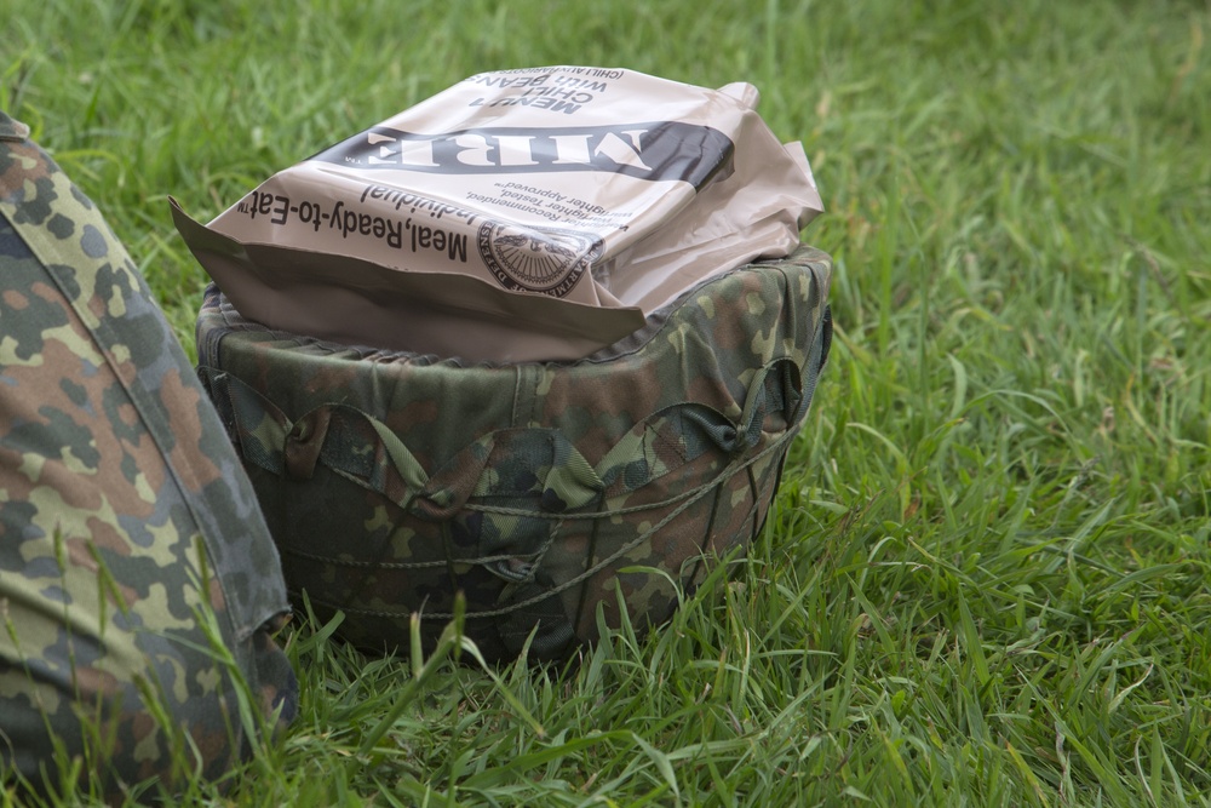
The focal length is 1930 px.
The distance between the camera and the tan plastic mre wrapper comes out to 79.0 centimetres.
